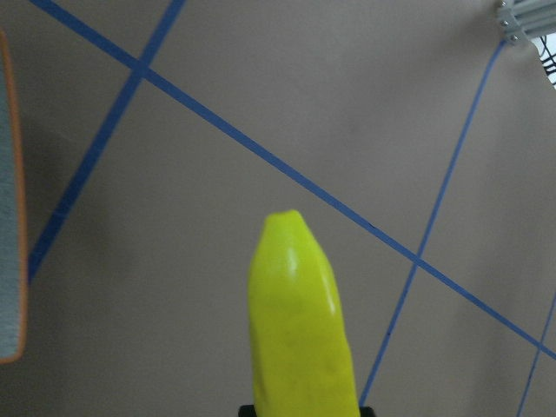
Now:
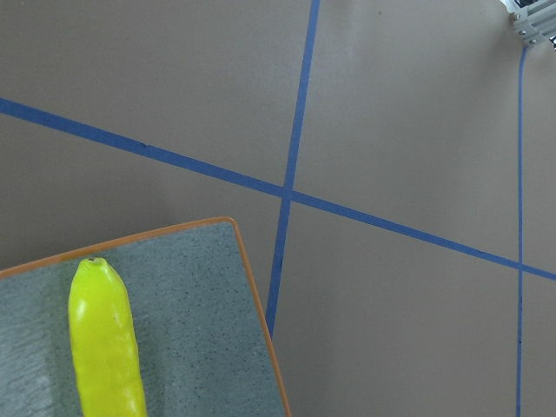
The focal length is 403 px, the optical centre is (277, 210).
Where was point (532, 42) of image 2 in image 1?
[513, 38]
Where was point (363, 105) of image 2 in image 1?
[274, 16]
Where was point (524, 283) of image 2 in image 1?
[415, 278]
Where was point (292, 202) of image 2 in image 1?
[143, 80]
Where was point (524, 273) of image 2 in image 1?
[418, 268]
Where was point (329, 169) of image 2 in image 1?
[205, 65]
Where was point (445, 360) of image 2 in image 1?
hidden
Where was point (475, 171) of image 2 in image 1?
[395, 141]
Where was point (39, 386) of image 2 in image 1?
out of view
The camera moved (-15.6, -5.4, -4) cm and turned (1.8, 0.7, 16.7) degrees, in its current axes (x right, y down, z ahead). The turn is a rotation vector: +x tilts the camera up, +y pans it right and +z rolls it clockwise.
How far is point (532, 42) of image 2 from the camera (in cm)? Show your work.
In image 1: (513, 38)
Lens distortion: small
With the camera's turn undone = (513, 38) rotated by (-1.8, -0.7, -16.7) degrees = (447, -5)
Parallax in x = 447 - 532 = -85 px
Pixels from centre = 447 - 277 = 170 px
Depth = (focal length · move right - pixels from centre · move ahead) / parallax = (403 · (-15.6) - 170 · (-4)) / (-85) = (-6286.8 - (-680)) / (-85) = -5606.8 / (-85) = 66.0 cm
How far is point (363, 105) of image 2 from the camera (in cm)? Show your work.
In image 1: (274, 16)
Lens distortion: small
With the camera's turn undone = (274, 16) rotated by (-1.8, -0.7, -16.7) degrees = (216, 41)
Parallax in x = 216 - 363 = -147 px
Pixels from centre = 216 - 277 = -61 px
Depth = (focal length · move right - pixels from centre · move ahead) / parallax = (403 · (-15.6) - (-61) · (-4)) / (-147) = (-6286.8 - 244) / (-147) = -6530.8 / (-147) = 44.4 cm
